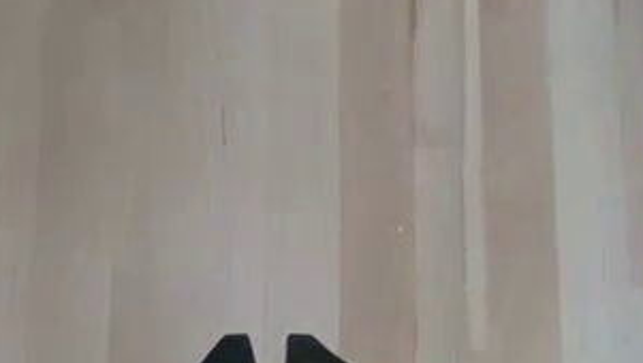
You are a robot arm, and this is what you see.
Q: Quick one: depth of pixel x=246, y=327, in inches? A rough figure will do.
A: 16
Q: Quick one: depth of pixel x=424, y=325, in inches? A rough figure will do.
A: 17
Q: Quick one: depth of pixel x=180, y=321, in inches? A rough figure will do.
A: 16
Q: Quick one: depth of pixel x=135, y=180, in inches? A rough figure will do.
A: 16
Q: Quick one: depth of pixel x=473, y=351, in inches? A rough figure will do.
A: 18
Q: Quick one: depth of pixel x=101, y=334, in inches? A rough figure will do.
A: 15
